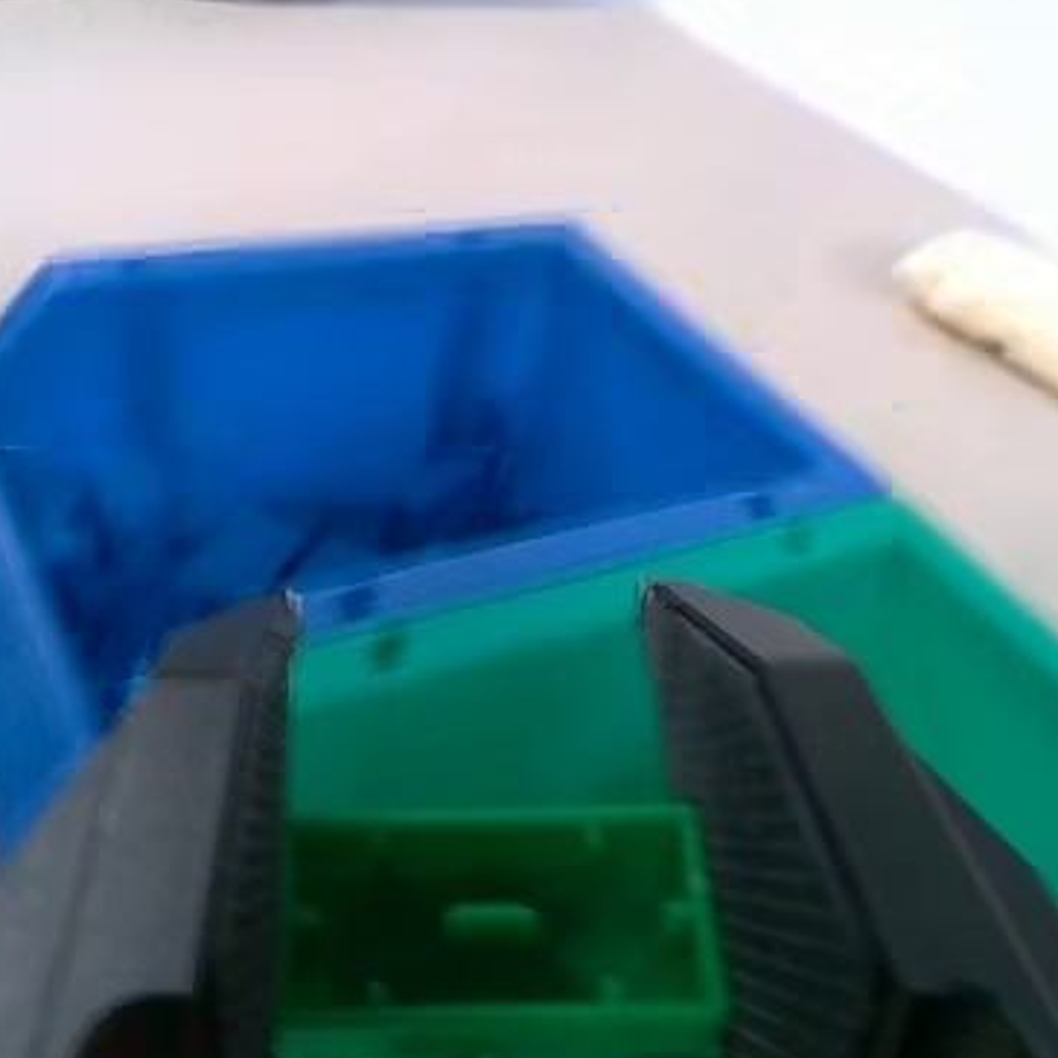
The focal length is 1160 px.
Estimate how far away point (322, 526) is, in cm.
29.1
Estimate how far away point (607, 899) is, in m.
0.084
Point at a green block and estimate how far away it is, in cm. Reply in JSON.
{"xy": [494, 931], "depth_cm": 8.4}
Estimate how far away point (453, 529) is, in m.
0.300
